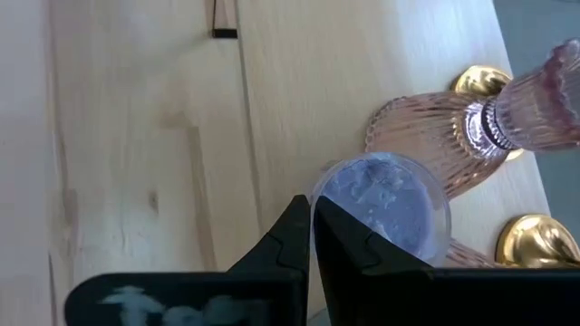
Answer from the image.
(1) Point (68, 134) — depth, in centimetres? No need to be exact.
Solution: 26
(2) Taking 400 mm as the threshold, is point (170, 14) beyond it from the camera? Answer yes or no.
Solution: no
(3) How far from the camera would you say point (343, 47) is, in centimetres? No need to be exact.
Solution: 18
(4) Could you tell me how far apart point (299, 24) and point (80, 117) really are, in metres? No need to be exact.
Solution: 0.22
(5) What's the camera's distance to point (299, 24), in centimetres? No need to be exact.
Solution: 18
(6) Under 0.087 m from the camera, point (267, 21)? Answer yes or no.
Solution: no
